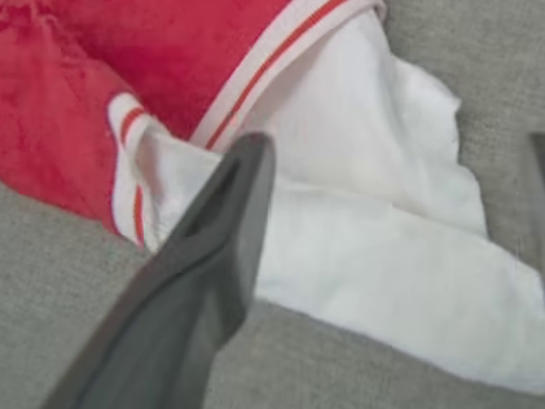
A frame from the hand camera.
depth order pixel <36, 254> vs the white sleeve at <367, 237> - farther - Pixel <36, 254>.
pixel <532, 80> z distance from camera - 6.9 inches.
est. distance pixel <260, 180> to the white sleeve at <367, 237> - 2.9 inches.
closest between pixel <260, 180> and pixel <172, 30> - Pixel <260, 180>.
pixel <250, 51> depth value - 7.7 inches.
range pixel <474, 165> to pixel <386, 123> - 1.1 inches.
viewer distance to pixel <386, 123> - 6.9 inches.
